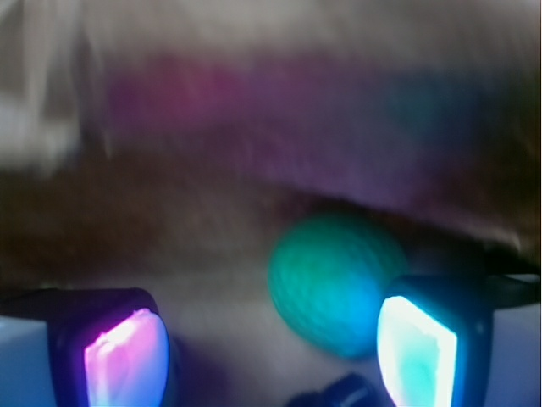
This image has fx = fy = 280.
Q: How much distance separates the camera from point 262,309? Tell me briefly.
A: The range from the camera to point 262,309 is 102 mm.
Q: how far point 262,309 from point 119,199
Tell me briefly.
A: The estimated distance from point 119,199 to point 262,309 is 67 mm.
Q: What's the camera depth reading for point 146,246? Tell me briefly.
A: Looking through the camera, point 146,246 is about 112 mm away.
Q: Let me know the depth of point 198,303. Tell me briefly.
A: From the viewpoint of this photo, point 198,303 is 108 mm away.
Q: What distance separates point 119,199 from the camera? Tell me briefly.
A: In this image, the depth of point 119,199 is roughly 103 mm.
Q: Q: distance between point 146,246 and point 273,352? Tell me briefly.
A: The real-world distance between point 146,246 and point 273,352 is approximately 63 mm.
